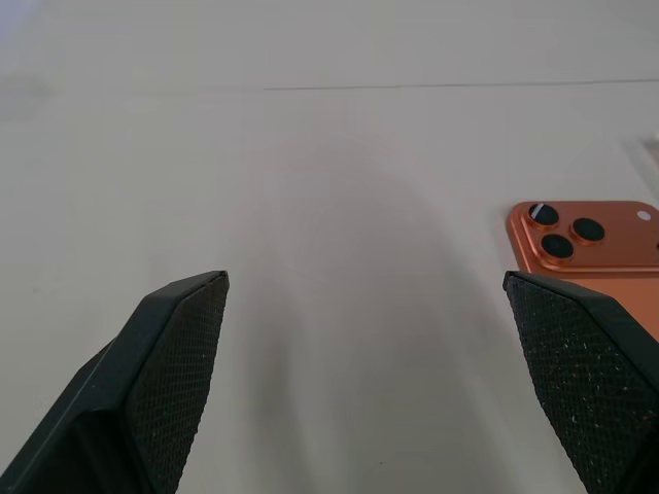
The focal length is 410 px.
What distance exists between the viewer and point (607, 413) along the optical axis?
0.212 feet

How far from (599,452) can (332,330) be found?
0.343 ft

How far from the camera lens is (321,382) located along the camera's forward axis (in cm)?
14.8

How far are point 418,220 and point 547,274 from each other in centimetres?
6.3

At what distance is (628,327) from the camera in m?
0.07

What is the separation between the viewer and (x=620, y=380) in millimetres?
62

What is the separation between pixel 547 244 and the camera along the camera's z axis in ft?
0.60

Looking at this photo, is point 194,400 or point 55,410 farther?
point 194,400

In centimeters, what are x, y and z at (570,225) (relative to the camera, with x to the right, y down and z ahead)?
(11.3, -1.1, 18.9)

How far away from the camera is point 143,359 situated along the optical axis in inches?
2.41

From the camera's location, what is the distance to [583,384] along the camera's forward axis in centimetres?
7.1

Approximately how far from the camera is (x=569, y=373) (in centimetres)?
7.5

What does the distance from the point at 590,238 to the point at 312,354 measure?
13.7 cm

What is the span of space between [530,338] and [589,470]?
0.092 ft

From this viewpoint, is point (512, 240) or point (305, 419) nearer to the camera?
point (305, 419)

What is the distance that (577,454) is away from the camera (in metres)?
0.07

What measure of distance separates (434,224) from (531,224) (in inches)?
1.76

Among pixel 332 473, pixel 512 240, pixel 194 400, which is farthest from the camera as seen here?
pixel 512 240

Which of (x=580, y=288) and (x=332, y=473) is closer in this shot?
(x=580, y=288)

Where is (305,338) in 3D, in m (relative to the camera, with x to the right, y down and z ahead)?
(-0.010, 0.035, 0.159)

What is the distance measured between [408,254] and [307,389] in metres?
0.08

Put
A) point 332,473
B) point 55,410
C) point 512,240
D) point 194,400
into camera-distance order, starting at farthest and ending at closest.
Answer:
point 512,240 → point 332,473 → point 194,400 → point 55,410

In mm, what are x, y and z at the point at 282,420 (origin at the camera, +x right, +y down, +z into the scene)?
(-16, 59, 139)
